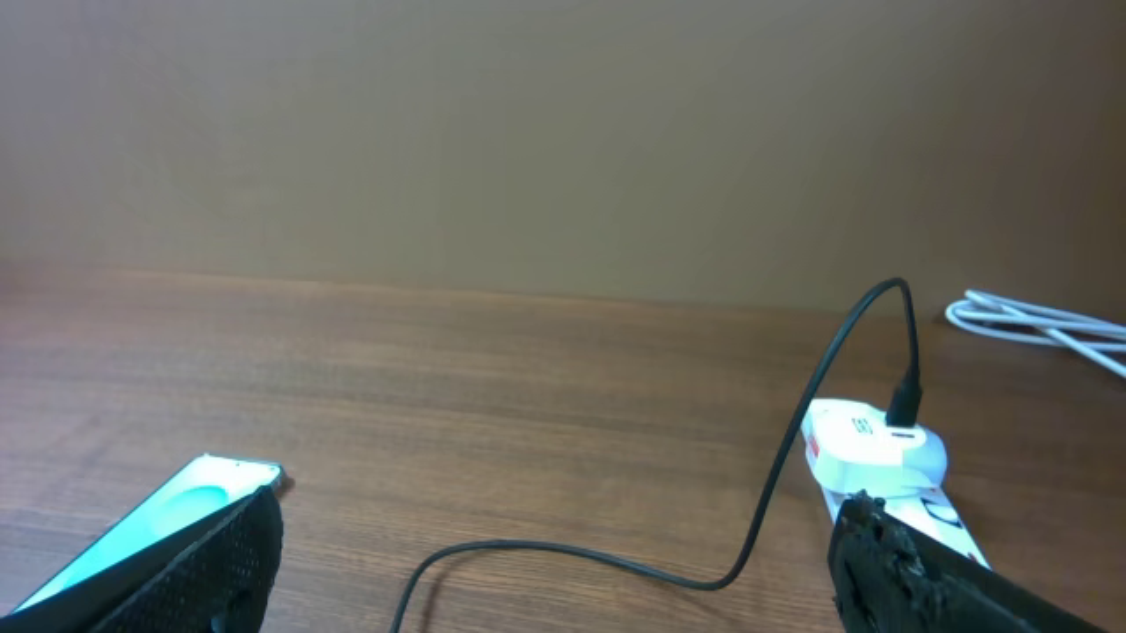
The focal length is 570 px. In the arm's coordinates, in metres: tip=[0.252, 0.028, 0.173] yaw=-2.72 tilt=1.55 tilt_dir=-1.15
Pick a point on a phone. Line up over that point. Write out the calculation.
Phone: at (176, 502)
Where the gripper would land: below the image
Error right in the image ≈ -0.233 m
Error up in the image ≈ 0.192 m
Image right, in the arm's axes = (cos(yaw), sin(yaw)) = (cos(-2.72), sin(-2.72)) = (-0.912, -0.409)
Image up, in the arm's axes = (-sin(yaw), cos(yaw)) = (0.409, -0.912)
Move = error right × image right + error up × image up = -0.233 × (-0.912, -0.409) + 0.192 × (0.409, -0.912) = (0.291, -0.080) m
Goal = tip + move = (0.252, 0.028) + (0.291, -0.080) = (0.543, -0.052) m
Length of the move = √(0.291² + (-0.080)²) = 0.302 m
Lined up before moving (within 0.02 m)? 0.302 ≥ 0.02, so no
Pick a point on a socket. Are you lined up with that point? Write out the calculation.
Socket: at (875, 447)
Where the gripper would land: below the image
Error right in the image ≈ 0.182 m
Error up in the image ≈ 0.190 m
Image right, in the arm's axes = (cos(yaw), sin(yaw)) = (cos(-2.72), sin(-2.72)) = (-0.912, -0.409)
Image up, in the arm's axes = (-sin(yaw), cos(yaw)) = (0.409, -0.912)
Move = error right × image right + error up × image up = 0.182 × (-0.912, -0.409) + 0.190 × (0.409, -0.912) = (-0.088, -0.248) m
Goal = tip + move = (0.252, 0.028) + (-0.088, -0.248) = (0.164, -0.220) m
Length of the move = √((-0.088)² + (-0.248)²) = 0.263 m
Lined up (within 0.02 m)? 0.263 ≥ 0.02, so no
